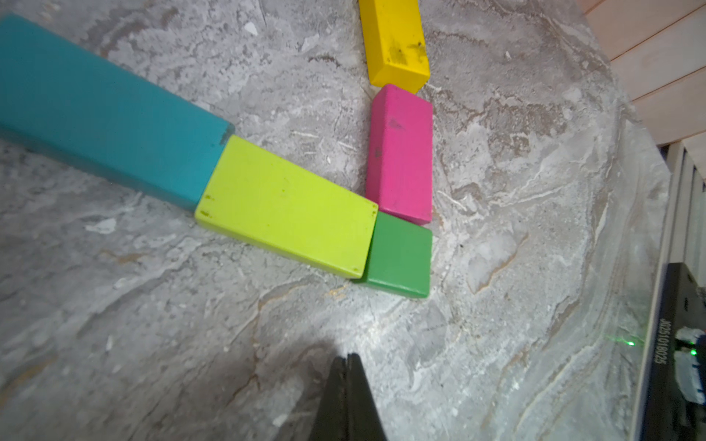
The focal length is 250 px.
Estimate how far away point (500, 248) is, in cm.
15.0
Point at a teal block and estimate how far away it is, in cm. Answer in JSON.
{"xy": [82, 111], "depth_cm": 6.7}
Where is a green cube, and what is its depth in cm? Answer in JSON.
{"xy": [398, 265], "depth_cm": 10.0}
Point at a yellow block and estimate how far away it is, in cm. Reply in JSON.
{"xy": [266, 203], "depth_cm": 8.3}
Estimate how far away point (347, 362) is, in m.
0.09
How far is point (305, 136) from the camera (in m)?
0.11
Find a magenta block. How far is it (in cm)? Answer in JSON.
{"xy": [398, 186], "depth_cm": 10.8}
